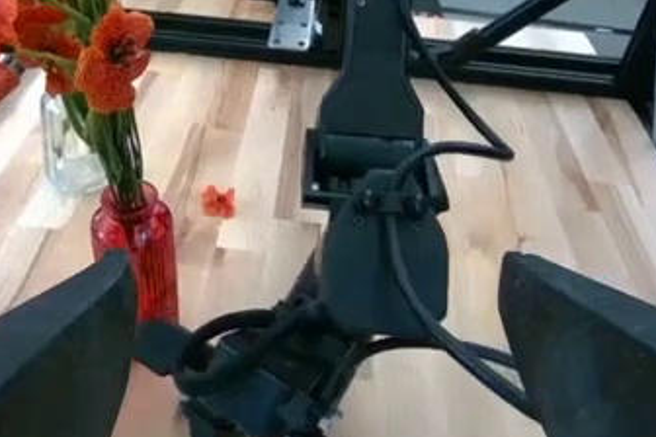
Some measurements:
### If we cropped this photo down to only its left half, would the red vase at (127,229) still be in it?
yes

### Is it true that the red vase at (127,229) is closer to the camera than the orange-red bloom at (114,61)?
no

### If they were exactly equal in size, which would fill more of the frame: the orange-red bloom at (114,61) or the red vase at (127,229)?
the orange-red bloom

